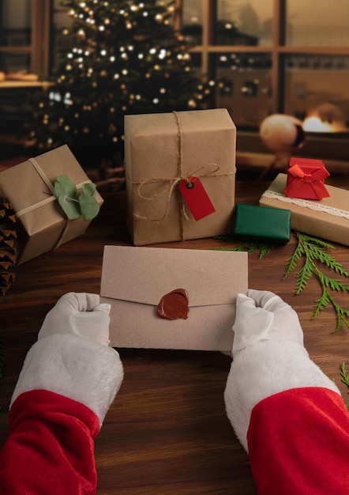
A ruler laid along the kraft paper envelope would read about 0.22 m.
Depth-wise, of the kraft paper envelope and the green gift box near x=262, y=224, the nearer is the kraft paper envelope.
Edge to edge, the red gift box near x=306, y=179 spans 0.09 m.
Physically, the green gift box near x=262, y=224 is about 0.10 m in length.
